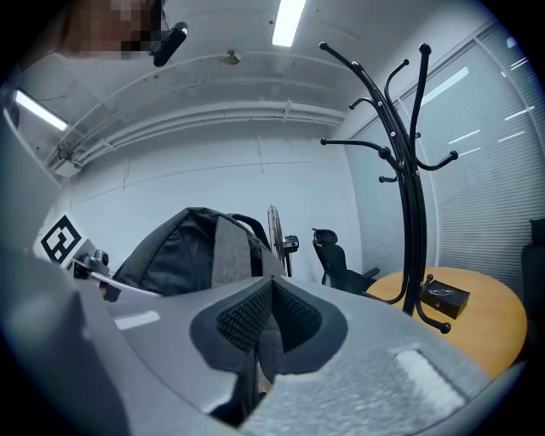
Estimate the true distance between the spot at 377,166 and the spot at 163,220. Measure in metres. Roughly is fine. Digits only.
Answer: 2.9
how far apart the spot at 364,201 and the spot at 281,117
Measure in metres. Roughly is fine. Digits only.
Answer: 1.6
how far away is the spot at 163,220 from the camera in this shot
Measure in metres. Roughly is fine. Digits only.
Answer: 1.5
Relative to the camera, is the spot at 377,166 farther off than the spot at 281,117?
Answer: Nope.
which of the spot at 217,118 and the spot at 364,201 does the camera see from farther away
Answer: spot at 364,201
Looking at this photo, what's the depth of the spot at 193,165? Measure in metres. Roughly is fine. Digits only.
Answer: 1.6
